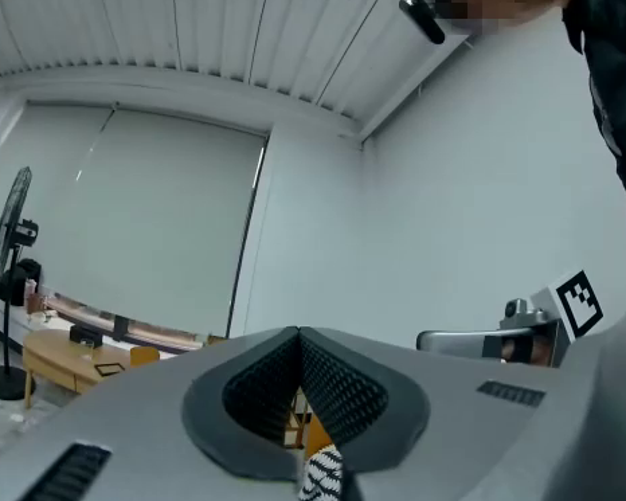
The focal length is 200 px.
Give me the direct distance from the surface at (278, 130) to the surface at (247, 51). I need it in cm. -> 79.5 centimetres.
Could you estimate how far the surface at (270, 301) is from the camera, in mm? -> 1459 millimetres.
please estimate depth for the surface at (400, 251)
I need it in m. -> 1.441 metres.
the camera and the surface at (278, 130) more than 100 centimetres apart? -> Yes.
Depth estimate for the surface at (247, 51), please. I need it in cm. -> 122.6 centimetres.
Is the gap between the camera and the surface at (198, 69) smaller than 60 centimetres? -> No.
